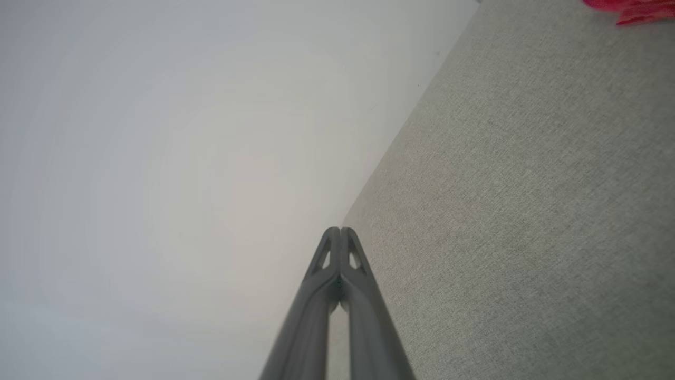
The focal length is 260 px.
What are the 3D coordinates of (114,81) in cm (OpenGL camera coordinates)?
(-38.8, 19.3, -44.0)

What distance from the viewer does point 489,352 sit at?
0.156 metres

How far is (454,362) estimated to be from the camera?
0.175 metres

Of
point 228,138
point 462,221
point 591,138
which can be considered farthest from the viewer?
point 228,138

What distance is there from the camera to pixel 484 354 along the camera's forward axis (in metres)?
0.158

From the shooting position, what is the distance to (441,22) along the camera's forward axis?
0.472 metres

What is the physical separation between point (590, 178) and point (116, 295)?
0.929 m

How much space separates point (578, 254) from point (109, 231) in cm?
78.0

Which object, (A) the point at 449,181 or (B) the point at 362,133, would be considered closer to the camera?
(A) the point at 449,181

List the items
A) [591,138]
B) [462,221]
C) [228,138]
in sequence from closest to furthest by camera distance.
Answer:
[591,138]
[462,221]
[228,138]

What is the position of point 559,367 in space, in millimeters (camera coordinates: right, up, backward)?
(112, -88, -123)

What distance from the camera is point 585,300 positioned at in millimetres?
122

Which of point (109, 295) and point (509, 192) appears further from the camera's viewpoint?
point (109, 295)

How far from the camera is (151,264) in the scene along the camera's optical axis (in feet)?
2.079

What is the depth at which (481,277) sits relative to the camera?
0.577 ft

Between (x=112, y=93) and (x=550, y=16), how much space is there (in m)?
0.627

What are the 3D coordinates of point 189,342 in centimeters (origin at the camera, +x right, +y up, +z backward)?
(-44.1, -45.7, -76.8)

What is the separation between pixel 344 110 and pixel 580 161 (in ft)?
1.361

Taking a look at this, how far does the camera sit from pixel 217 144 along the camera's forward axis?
0.516m

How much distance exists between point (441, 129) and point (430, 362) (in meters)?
0.221

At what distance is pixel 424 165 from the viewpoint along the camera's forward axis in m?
0.284

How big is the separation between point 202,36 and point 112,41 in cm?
14.8

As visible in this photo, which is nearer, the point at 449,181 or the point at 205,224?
the point at 449,181
